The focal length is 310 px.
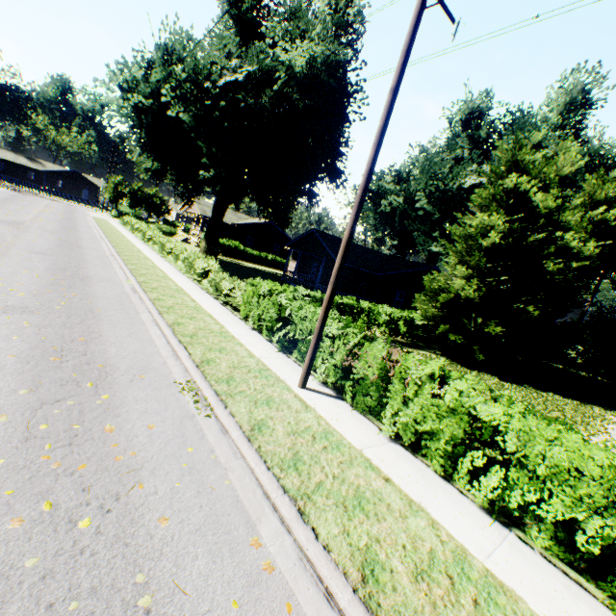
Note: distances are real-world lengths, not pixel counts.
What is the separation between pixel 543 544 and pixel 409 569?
2.45 meters

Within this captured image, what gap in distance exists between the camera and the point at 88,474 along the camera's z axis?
3.67m

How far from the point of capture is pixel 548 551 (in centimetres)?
446

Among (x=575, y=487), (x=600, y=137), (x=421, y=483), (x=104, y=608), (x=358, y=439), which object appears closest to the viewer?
(x=104, y=608)

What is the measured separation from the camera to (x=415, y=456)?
6.02 metres

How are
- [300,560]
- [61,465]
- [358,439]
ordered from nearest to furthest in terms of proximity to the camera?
1. [300,560]
2. [61,465]
3. [358,439]

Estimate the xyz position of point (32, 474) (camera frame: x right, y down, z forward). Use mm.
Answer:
(-3085, 1868, 3445)

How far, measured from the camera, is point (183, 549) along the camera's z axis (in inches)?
124

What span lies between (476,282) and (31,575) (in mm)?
17424

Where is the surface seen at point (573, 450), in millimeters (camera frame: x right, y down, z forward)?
(3985, 2148, 4629)

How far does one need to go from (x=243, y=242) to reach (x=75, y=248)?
3063 cm

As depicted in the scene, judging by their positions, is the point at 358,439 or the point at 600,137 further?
the point at 600,137

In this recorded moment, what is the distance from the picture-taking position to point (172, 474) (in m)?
4.02

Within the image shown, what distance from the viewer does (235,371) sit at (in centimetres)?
739

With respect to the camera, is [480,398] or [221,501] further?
[480,398]

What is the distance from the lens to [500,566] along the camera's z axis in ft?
13.1

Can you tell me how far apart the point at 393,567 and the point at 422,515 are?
1.18 metres

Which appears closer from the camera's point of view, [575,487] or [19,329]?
[575,487]

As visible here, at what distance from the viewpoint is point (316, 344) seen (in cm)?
736

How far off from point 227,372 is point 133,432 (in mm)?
2726

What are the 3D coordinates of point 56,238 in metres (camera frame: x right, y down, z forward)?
(-14.77, -4.10, 18.08)

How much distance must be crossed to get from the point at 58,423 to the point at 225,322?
6896 mm

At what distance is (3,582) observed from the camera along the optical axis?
97.9 inches
